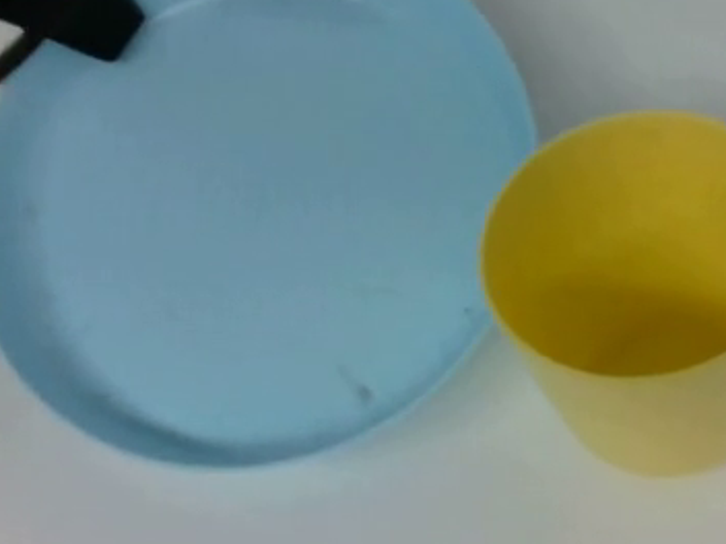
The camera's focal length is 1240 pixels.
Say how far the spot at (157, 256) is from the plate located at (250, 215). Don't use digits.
Four centimetres
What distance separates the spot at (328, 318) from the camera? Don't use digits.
Forty-two centimetres
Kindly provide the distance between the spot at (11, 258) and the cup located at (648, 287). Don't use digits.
Twenty-three centimetres
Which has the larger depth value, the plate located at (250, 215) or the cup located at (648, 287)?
The plate
